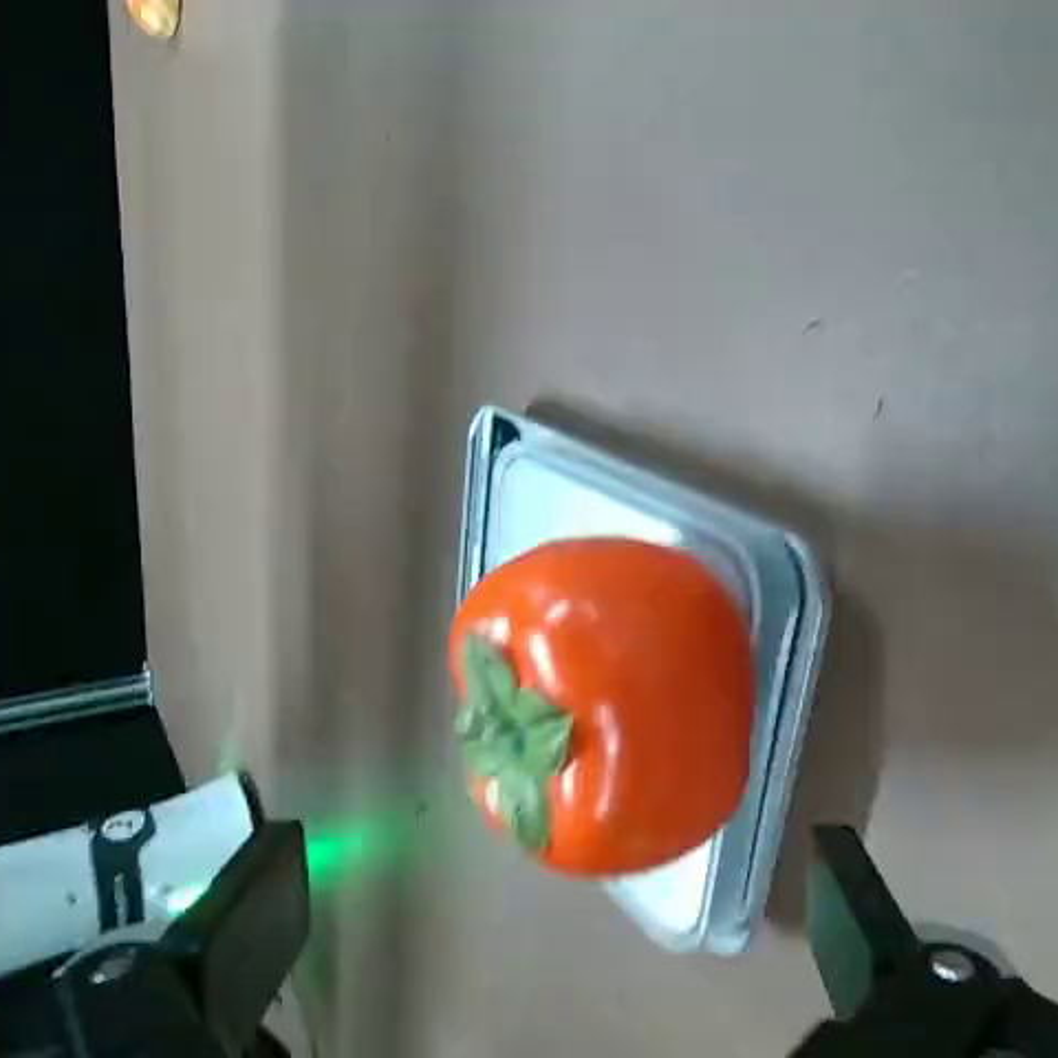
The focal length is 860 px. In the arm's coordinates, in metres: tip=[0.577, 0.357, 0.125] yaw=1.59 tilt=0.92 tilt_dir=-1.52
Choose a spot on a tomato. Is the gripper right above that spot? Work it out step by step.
Tomato: pixel (607, 706)
Where the gripper would land: (939, 695)
Offset right in the picture ≈ -0.024 m
Offset up in the picture ≈ 0.011 m
Picture right, in the arm's axes = (cos(yaw), sin(yaw)) = (cos(1.59), sin(1.59)) = (-0.019, 1.000)
Picture up, in the arm's axes = (-sin(yaw), cos(yaw)) = (-1.000, -0.019)
Move = offset right * picture right + offset up * picture up = -0.024 * (-0.019, 1.000) + 0.011 * (-1.000, -0.019) = (-0.011, -0.024) m
New position = tip + move = (0.577, 0.357) + (-0.011, -0.024) = (0.566, 0.333) m
Distance to move = sqrt((-0.011)^2 + (-0.024)^2) = 0.026 m
Lined up (within 0.02 m)? 0.026 >= 0.02, so no
